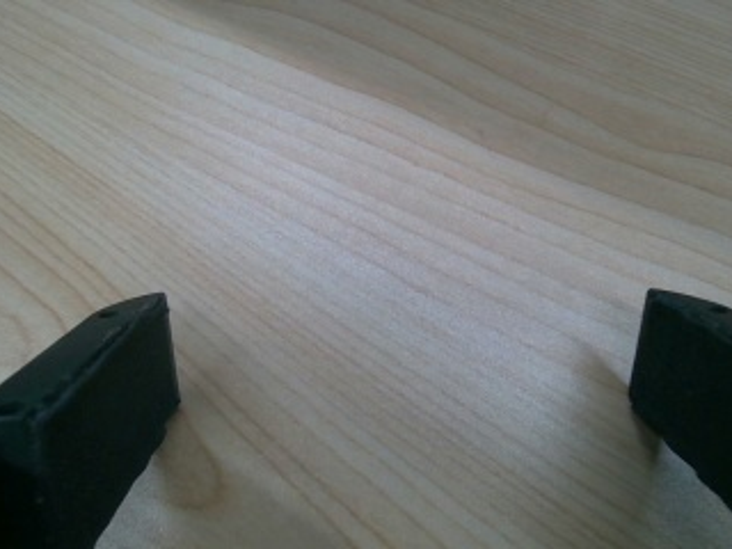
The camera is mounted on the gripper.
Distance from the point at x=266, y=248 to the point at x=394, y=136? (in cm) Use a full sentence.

The distance of the point at x=394, y=136 from the point at x=266, y=248 is about 4.6 centimeters.

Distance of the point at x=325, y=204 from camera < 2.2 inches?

no

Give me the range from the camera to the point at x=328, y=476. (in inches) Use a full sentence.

Relative to the camera, the point at x=328, y=476 sits at a depth of 3.6 inches.

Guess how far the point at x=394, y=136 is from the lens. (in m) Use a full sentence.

The range from the camera to the point at x=394, y=136 is 0.130 meters.

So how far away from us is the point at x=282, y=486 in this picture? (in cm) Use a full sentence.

The point at x=282, y=486 has a depth from the camera of 9.1 centimeters.

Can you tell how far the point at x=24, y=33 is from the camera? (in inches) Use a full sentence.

The distance from the camera to the point at x=24, y=33 is 5.8 inches.

